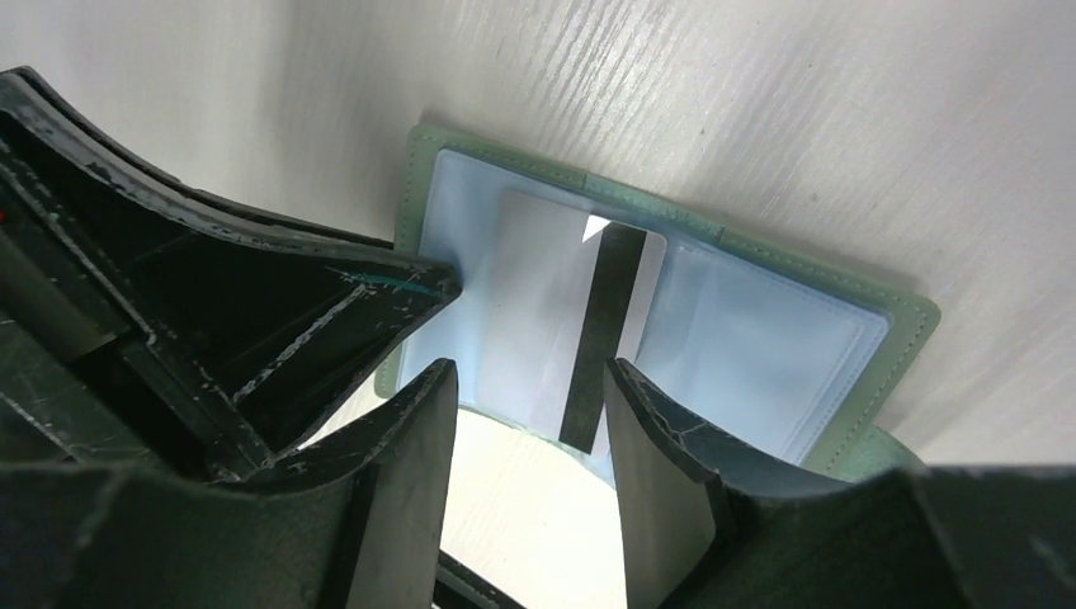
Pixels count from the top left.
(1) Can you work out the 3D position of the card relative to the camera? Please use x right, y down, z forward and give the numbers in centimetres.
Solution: (2.1, 0.4, 18.3)
